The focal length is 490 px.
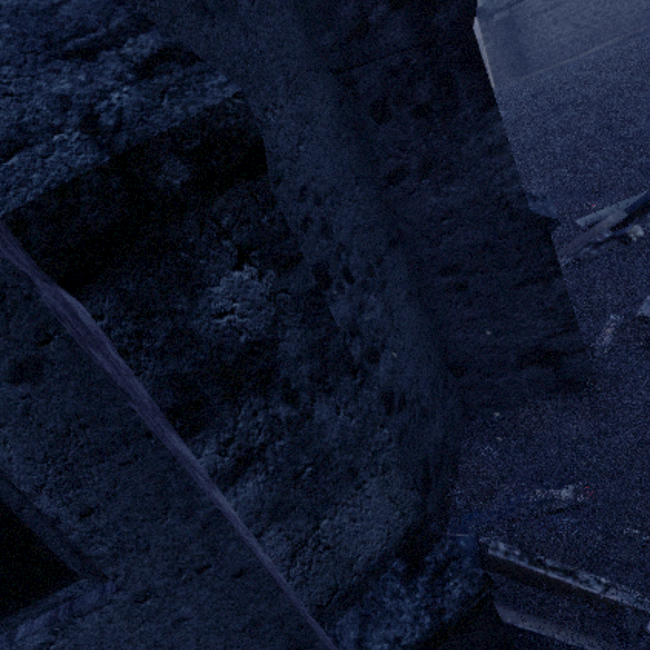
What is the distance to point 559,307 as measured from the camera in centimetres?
460

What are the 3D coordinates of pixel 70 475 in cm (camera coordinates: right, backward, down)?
(-131, -244, 77)

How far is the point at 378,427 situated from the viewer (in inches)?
71.5

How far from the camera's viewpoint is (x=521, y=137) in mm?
13944

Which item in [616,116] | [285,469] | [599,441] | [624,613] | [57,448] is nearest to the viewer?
[285,469]

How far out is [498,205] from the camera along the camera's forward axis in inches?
166

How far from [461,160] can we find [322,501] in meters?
3.23

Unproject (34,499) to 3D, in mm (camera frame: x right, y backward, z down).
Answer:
(-1502, -2449, 905)

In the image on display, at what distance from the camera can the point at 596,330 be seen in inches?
227

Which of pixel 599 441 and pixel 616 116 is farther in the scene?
pixel 616 116

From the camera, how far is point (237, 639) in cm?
311

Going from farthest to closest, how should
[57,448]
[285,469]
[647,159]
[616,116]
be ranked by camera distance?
[616,116]
[647,159]
[57,448]
[285,469]

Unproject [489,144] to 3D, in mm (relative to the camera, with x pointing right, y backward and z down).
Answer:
(1275, -3984, -1406)

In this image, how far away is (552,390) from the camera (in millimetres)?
5066

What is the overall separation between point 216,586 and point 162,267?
7.71 ft

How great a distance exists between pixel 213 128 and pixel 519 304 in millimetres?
3940

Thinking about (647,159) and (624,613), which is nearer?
(624,613)

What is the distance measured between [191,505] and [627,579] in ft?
9.90

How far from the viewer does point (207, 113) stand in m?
1.29

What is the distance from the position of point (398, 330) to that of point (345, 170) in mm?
1364

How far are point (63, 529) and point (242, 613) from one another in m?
1.25

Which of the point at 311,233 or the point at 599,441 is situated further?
the point at 599,441

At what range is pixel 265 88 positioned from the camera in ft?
10.3
